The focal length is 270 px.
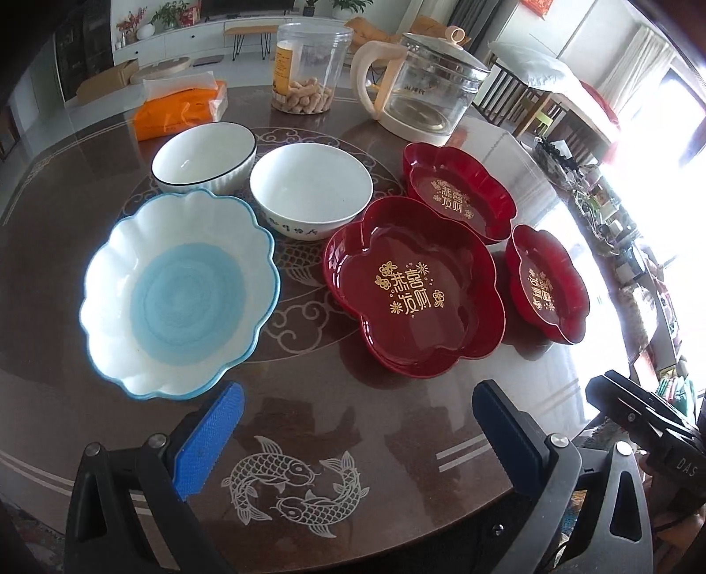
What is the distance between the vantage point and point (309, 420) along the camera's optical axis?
0.194m

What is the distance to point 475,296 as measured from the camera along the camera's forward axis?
260mm

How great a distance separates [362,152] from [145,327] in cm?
33.3

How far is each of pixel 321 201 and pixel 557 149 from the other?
864 millimetres

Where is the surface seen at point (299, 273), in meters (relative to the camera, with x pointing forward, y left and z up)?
(0.241, 0.052, 0.027)

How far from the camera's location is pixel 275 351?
20.9 cm

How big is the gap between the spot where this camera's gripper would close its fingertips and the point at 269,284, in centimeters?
9.2

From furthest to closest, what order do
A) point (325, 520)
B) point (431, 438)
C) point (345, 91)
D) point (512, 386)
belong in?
point (345, 91)
point (512, 386)
point (431, 438)
point (325, 520)

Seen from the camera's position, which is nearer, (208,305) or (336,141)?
(208,305)

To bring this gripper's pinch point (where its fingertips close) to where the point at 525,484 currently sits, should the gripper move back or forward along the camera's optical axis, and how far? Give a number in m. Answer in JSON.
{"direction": "back", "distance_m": 0.070}

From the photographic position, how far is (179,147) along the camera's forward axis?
0.208 metres

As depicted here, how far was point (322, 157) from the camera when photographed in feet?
0.800

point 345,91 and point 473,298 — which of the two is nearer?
point 473,298

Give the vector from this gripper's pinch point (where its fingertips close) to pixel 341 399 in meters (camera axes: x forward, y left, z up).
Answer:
(0.076, 0.012, -0.042)

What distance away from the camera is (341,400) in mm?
207

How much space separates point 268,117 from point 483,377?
1.482 ft

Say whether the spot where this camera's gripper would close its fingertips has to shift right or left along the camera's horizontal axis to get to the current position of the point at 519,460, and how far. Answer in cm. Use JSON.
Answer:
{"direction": "right", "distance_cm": 5.4}

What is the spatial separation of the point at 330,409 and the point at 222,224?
0.177 metres

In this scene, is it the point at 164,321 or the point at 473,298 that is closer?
the point at 164,321

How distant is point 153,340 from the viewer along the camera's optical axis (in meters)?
0.174

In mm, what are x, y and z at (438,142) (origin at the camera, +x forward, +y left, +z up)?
(382, -135, 269)

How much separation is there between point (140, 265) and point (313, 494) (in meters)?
0.245

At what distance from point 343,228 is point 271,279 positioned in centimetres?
7.8

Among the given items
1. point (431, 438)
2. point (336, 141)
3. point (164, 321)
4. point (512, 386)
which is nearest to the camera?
point (164, 321)

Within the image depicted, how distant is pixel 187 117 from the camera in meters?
0.261

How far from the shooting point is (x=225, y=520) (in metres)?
0.142

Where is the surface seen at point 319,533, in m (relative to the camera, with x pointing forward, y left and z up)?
(0.157, 0.030, -0.182)
